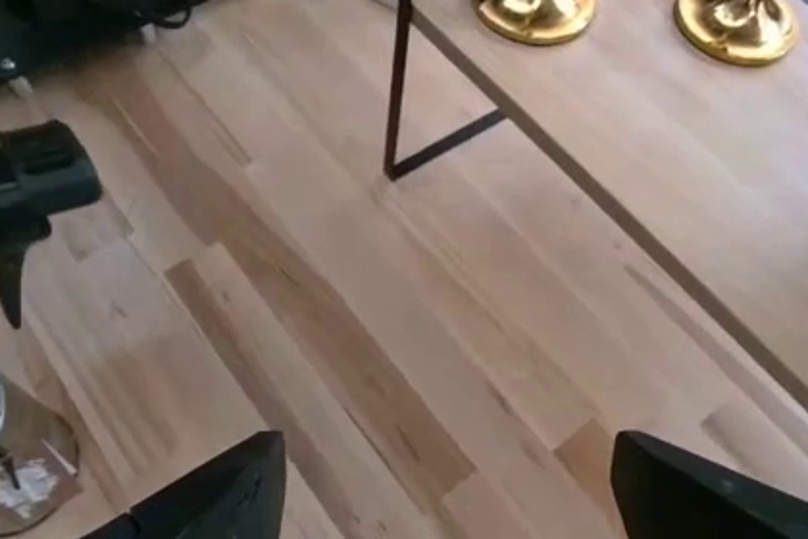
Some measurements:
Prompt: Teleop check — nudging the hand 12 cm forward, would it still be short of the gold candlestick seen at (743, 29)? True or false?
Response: True

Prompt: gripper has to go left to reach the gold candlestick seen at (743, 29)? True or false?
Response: False

